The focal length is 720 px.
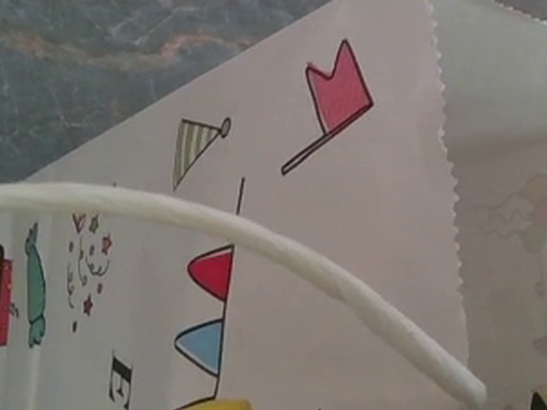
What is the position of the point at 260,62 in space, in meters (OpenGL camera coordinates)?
(-0.002, 0.029, -0.145)

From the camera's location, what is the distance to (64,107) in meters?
0.358

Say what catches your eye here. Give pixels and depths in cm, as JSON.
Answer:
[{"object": "paper bag", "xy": [358, 146], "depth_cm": 12.0}]

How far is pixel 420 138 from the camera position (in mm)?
111

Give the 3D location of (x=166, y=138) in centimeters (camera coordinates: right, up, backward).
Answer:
(-2.5, 1.6, -17.6)

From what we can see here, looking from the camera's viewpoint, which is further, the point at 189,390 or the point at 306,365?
the point at 189,390

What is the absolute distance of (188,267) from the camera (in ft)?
0.516

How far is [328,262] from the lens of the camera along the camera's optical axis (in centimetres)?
11.3

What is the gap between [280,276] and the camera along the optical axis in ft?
0.427

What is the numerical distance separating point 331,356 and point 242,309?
0.026 metres

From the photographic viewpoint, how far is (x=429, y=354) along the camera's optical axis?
98 mm

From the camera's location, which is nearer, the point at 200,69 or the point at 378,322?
the point at 378,322

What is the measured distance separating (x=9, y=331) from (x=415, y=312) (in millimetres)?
188

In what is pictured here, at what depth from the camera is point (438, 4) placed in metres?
0.114

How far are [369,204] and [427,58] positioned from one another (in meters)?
0.025

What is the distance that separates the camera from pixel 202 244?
15.3 centimetres

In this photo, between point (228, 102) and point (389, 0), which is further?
point (228, 102)
